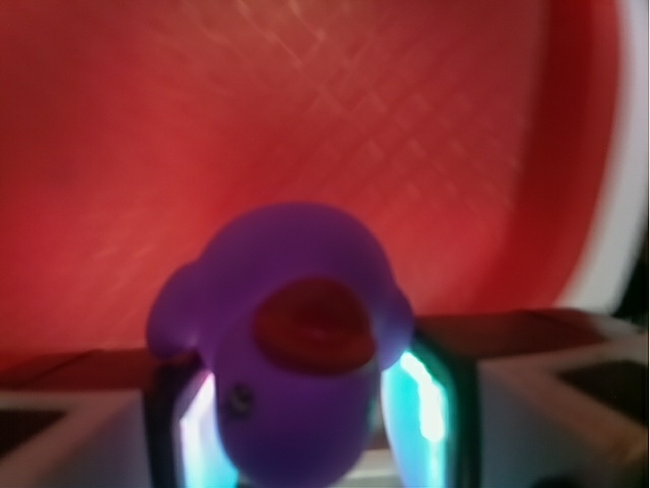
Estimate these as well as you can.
1. Need depth of point (x=609, y=25) from the camera. Roughly is fine.
About 3 inches.
2. Between point (x=119, y=64) and point (x=456, y=236), which is at greater depth?
Point (x=456, y=236).
3. Estimate the real-world distance between point (x=493, y=277) and point (x=69, y=223). Roughly is fine.
About 5 inches.
